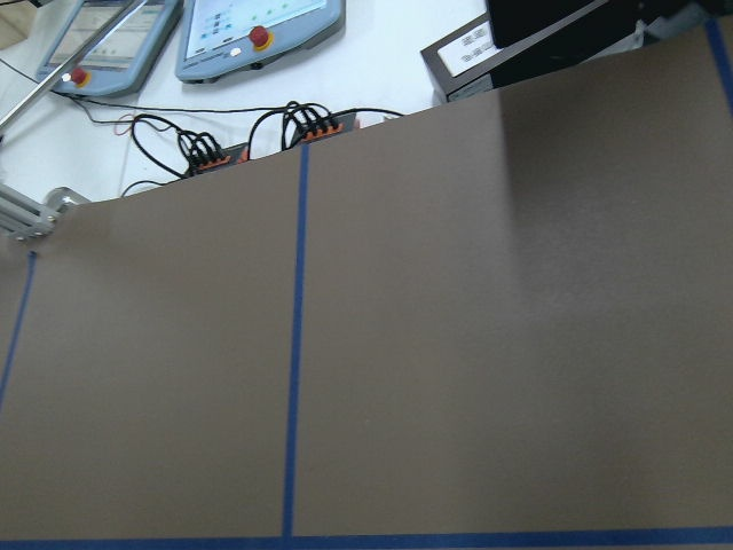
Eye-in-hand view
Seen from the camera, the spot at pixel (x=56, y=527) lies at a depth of 464 mm.
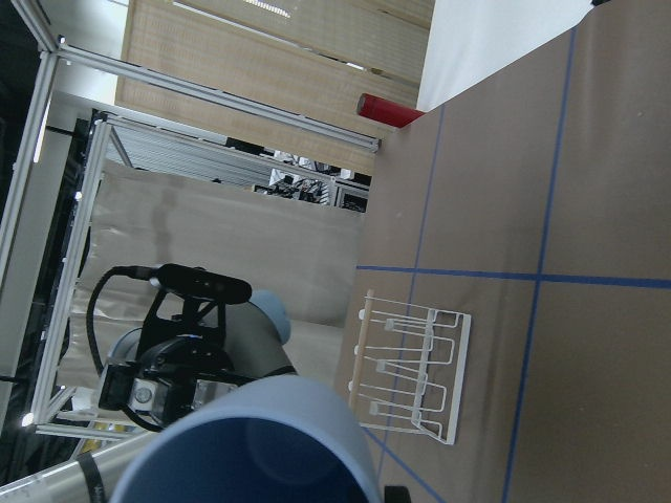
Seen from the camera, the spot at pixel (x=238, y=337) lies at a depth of 513 mm.
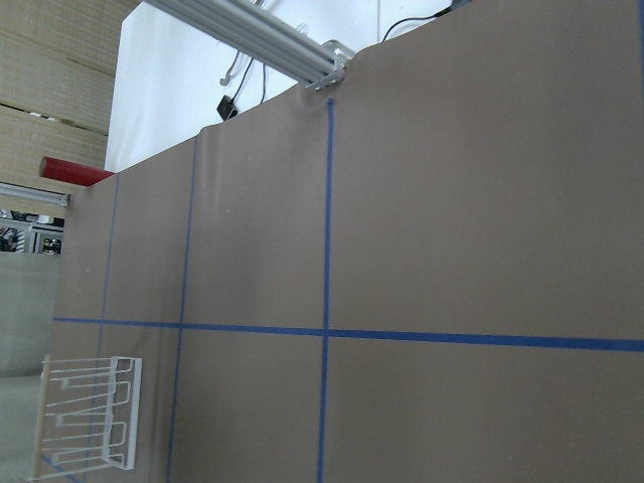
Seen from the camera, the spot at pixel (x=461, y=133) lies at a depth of 537 mm.
